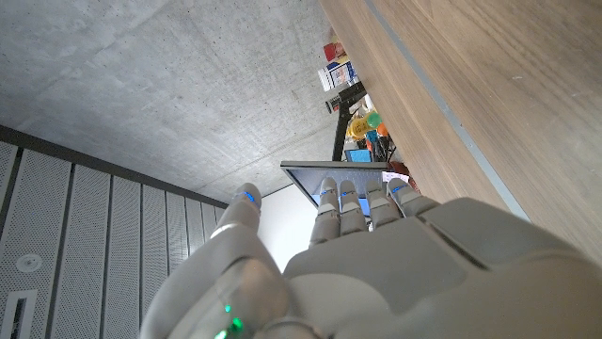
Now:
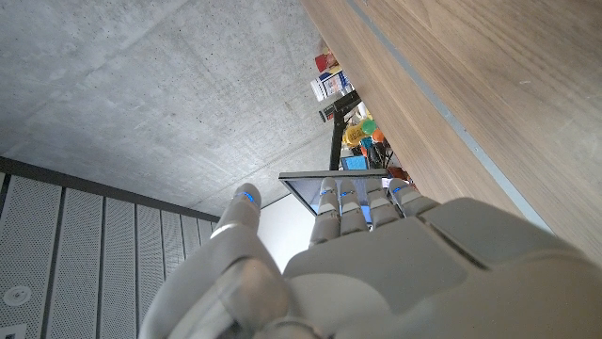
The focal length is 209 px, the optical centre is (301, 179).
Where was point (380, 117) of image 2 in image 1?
[383, 110]
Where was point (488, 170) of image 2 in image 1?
[481, 166]
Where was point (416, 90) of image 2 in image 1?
[417, 83]
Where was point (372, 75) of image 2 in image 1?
[376, 66]
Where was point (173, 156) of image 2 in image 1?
[179, 139]
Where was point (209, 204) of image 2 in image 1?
[213, 189]
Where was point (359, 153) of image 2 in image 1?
[364, 146]
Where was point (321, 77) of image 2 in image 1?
[328, 67]
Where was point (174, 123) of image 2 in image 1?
[181, 106]
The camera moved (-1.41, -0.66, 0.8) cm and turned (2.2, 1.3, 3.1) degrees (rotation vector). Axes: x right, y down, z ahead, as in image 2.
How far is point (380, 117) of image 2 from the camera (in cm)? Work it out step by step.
Match in image 1: (383, 110)
Lens distortion: small
Without the rotation = (383, 110) rotated by (-2.2, -1.3, -3.1) degrees = (373, 115)
Shift in x = 373 - 380 = -7 px, too small to triangulate
Depth ≈ 54.6 cm
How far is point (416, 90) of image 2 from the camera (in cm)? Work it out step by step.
Match in image 1: (417, 83)
Lens distortion: small, but non-square pixels can throw off triangulation
Depth ≈ 33.7 cm
